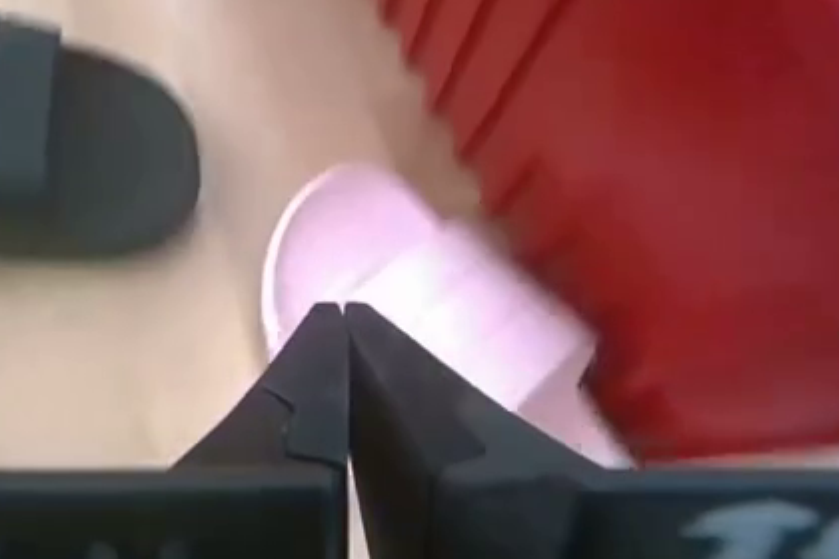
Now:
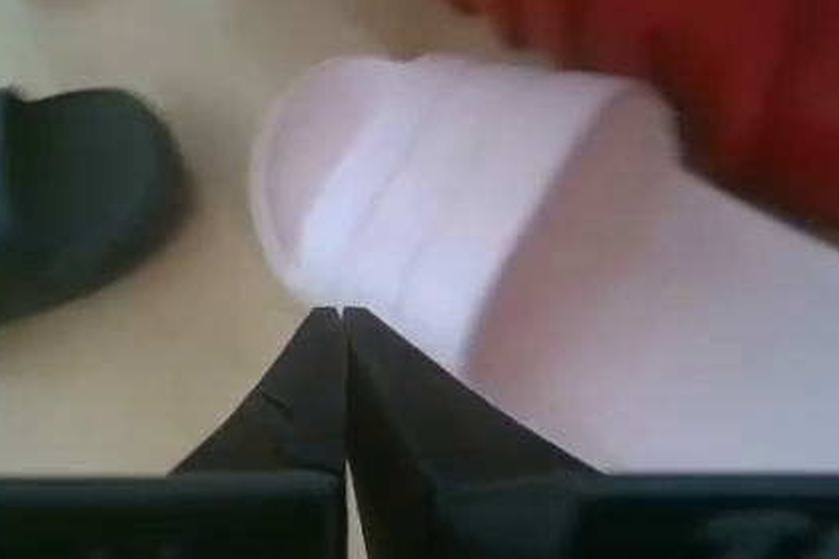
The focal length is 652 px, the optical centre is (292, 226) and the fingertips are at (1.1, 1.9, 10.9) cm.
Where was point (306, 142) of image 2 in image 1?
[326, 237]
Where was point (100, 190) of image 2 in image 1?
[125, 183]
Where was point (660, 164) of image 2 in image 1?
[571, 382]
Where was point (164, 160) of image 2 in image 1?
[193, 182]
